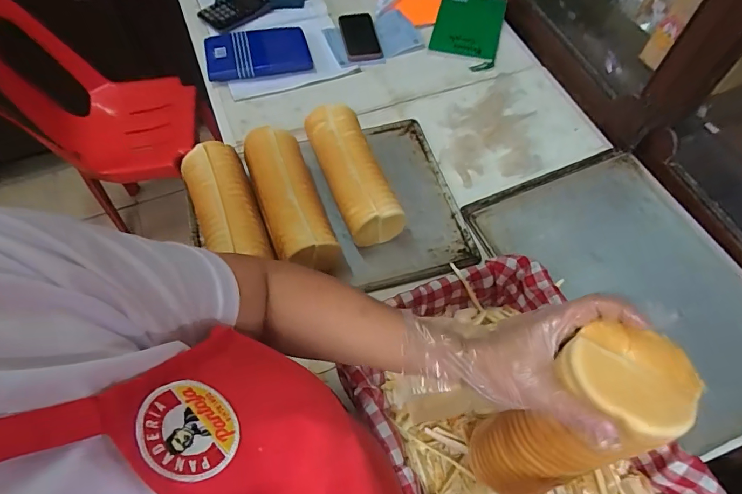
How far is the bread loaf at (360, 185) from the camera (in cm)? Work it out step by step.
Endpoints: (319, 106), (385, 243)
Real size: about 25.4 cm
Size in pixels = sqrt((385 - 319)^2 + (243 - 106)^2) = 152 px
Focal length: about 410 px
Distance from the camera = focal length * real size / size in pixels = 410 * 25.4 / 152 = 68.5 cm
